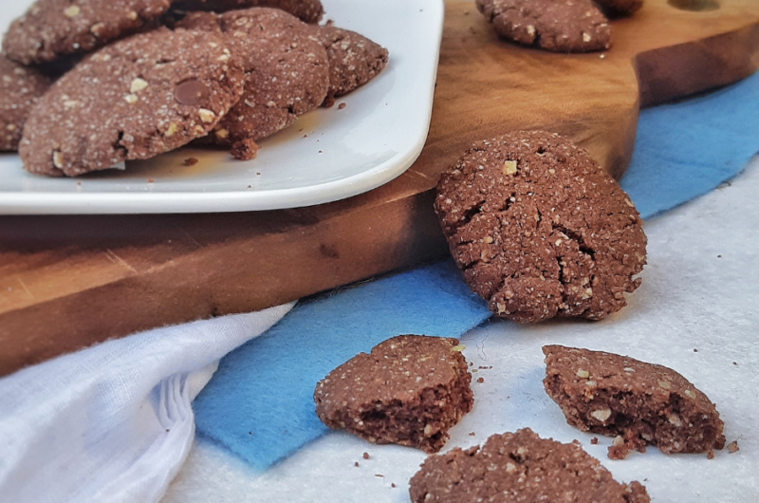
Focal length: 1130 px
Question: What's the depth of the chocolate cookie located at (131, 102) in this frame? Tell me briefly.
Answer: Looks like 303 millimeters.

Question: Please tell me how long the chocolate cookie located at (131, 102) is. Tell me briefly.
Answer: Roughly 63 millimeters at its longest.

